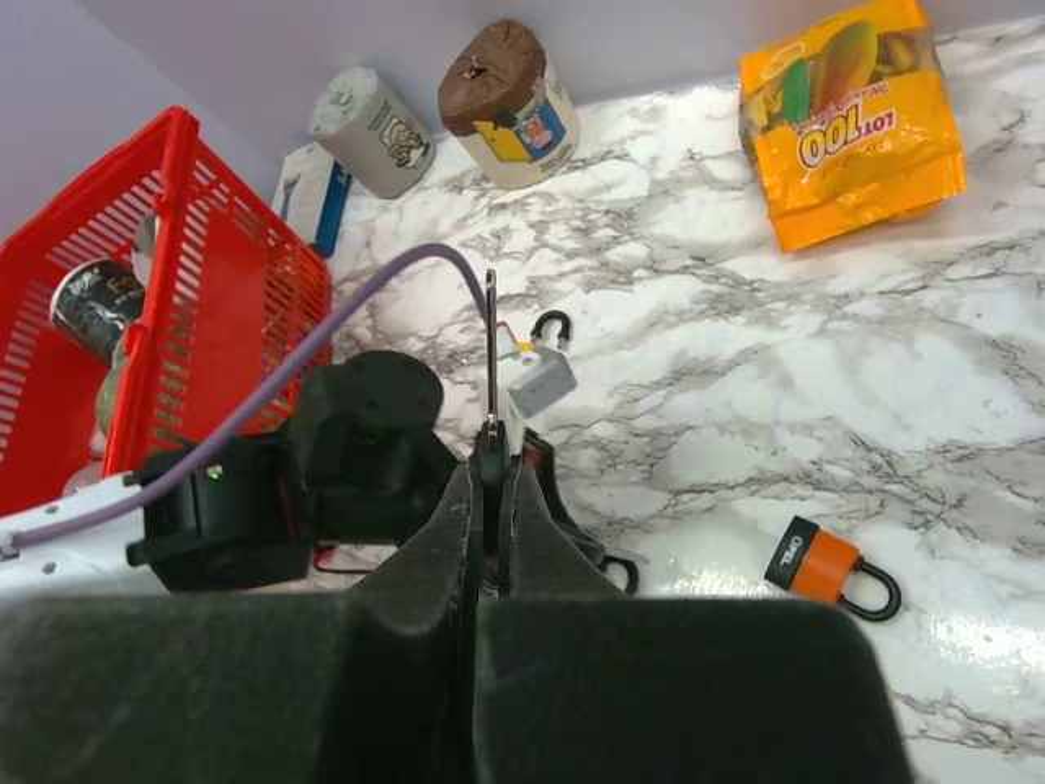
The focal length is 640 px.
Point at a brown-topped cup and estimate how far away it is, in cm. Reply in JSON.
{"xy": [510, 102], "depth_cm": 59.6}
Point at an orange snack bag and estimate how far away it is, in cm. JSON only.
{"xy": [849, 123], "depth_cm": 44.4}
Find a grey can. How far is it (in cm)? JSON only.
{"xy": [373, 131], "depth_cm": 72.0}
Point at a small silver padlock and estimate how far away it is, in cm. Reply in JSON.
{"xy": [542, 379], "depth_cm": 38.6}
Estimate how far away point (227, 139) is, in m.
0.931
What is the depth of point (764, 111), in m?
0.492
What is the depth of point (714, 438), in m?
0.476
